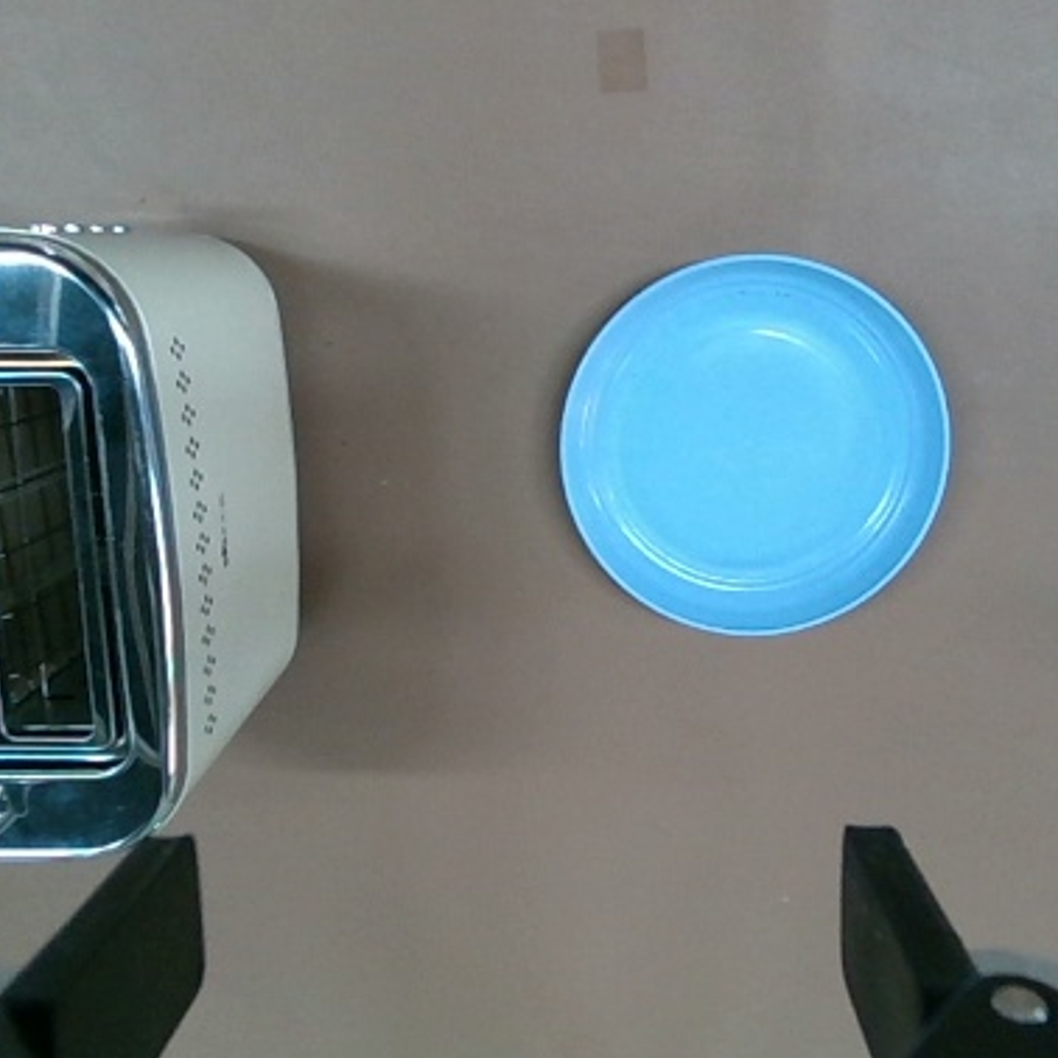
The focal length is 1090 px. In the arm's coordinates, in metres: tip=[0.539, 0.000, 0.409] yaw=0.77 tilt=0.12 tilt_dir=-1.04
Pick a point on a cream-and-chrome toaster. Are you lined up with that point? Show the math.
Cream-and-chrome toaster: at (18, 538)
Spot straight below the gripper: (598, 407)
Gap right in the picture ≈ -0.223 m
Gap up in the picture ≈ -0.023 m
Picture right, in the arm's axes = (cos(yaw), sin(yaw)) = (cos(0.77), sin(0.77)) = (0.718, 0.696)
Picture up, in the arm's axes = (-sin(yaw), cos(yaw)) = (-0.696, 0.718)
Move = gap right × picture right + gap up × picture up = -0.223 × (0.718, 0.696) + (-0.023) × (-0.696, 0.718) = (-0.144, -0.172) m
New position = tip + move = (0.539, 0.000) + (-0.144, -0.172) = (0.395, -0.172) m
Distance to move = √((-0.144)² + (-0.172)²) = 0.224 m
Lined up (within 0.02 m)? 0.224 ≥ 0.02, so no
